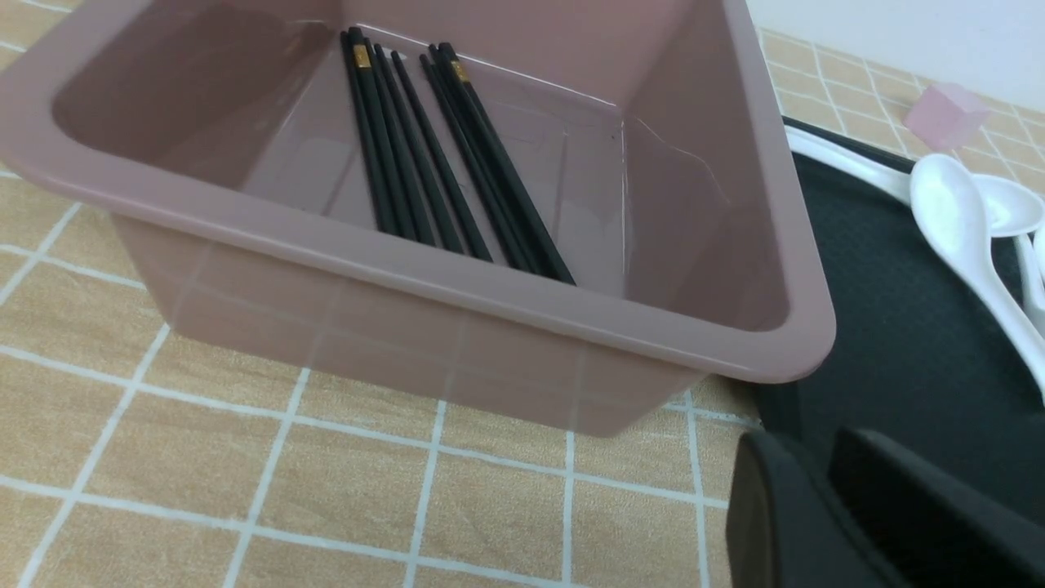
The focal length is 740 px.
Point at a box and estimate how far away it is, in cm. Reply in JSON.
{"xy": [458, 286], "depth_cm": 17.5}
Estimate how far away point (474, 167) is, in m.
0.352
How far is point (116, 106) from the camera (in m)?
0.206
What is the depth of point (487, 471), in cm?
24.6
